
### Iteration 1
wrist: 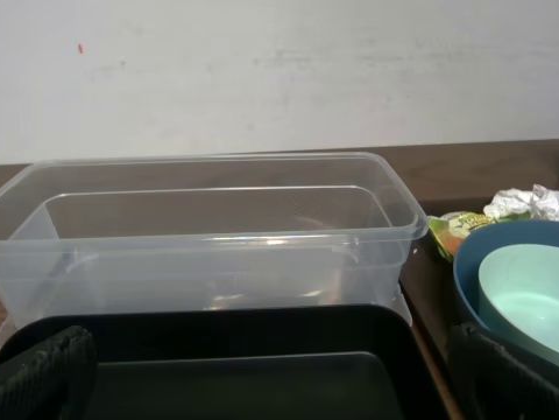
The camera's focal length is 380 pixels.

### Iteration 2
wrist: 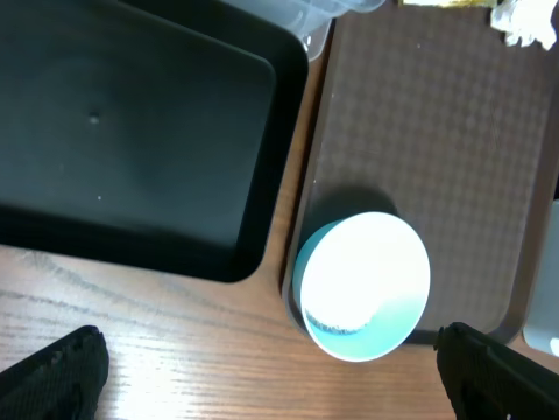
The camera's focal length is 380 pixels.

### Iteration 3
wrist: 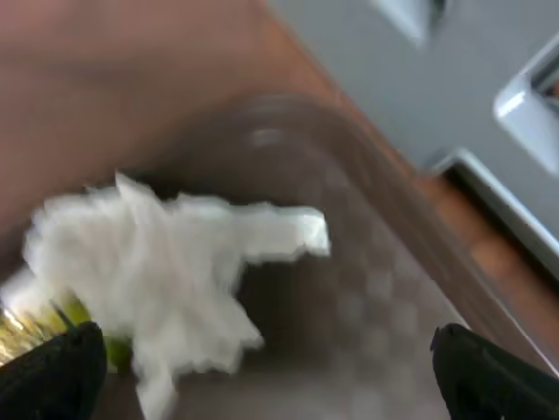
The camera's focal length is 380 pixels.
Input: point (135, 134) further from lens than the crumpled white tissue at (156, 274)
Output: yes
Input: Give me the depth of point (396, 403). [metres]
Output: 0.157
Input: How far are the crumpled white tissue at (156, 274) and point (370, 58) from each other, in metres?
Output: 0.133
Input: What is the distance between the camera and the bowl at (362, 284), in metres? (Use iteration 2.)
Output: 0.336
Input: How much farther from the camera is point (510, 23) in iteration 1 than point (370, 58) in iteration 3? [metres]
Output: 0.374
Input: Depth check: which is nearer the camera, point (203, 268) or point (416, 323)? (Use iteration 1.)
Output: point (203, 268)
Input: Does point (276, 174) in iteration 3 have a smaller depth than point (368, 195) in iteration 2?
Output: yes
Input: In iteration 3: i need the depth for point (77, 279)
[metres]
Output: 0.136
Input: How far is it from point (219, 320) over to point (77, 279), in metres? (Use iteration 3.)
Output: 0.054
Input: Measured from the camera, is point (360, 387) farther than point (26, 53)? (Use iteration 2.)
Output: yes
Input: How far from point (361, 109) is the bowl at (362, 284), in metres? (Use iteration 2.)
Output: 0.155
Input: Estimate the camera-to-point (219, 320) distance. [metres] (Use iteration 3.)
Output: 0.142
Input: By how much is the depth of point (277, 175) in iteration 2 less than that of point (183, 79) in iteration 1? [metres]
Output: 0.254
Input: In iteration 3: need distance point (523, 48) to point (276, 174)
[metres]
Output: 0.108
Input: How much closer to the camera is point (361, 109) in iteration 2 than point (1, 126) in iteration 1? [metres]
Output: 0.210
